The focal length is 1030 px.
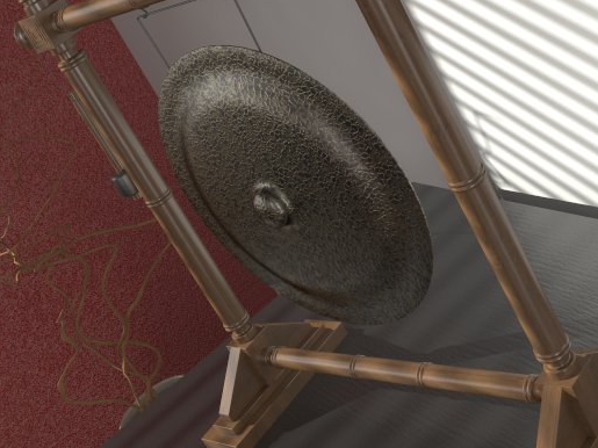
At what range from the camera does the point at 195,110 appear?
33.0 inches

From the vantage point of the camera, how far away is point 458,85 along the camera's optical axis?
48.0 inches

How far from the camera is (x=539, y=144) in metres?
1.16

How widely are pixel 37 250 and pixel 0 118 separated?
0.92ft

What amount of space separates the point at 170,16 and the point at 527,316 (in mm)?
1254

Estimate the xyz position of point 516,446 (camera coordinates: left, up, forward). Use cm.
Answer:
(-18, -18, 84)

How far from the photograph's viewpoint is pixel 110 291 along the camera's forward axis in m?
2.23

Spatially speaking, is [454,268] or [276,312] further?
[276,312]

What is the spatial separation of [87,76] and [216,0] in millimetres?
741

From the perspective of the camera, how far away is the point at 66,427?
2223mm

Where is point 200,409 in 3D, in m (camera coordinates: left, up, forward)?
(0.11, -0.20, 1.14)

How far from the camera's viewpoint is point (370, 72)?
1374mm

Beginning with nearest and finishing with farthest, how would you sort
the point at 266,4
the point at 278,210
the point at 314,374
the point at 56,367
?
the point at 278,210 < the point at 314,374 < the point at 266,4 < the point at 56,367

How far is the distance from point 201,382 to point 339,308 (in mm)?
333

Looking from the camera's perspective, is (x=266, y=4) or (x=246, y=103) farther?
(x=266, y=4)

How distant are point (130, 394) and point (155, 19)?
0.85 meters

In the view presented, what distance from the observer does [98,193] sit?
2.18m

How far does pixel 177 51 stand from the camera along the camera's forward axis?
1933 mm

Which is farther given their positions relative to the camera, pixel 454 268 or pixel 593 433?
pixel 454 268

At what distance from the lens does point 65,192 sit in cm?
215

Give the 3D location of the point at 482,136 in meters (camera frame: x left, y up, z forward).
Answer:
(-0.22, 0.11, 1.25)

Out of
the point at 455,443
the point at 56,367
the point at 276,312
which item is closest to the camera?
the point at 455,443

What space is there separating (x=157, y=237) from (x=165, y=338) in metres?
0.23
